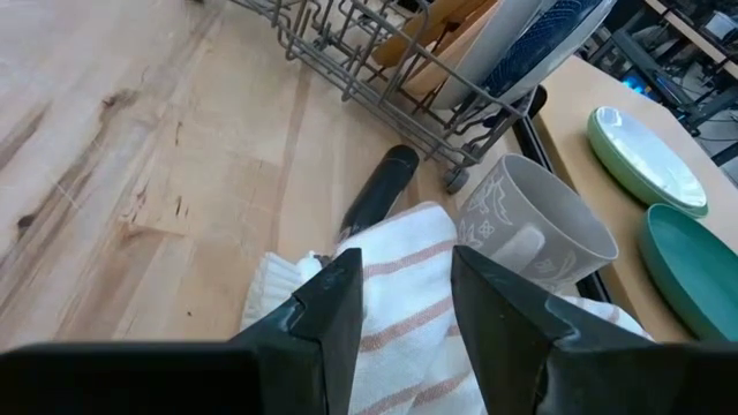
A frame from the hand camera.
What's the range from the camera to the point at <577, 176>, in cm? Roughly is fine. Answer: 56 cm.
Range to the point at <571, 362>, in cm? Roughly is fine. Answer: 5 cm.
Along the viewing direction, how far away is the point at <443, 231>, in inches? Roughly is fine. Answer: 10 in.
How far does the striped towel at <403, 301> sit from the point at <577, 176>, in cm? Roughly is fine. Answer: 47 cm.
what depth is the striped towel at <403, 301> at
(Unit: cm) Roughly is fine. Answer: 21 cm.
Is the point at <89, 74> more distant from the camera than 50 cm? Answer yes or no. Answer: No.
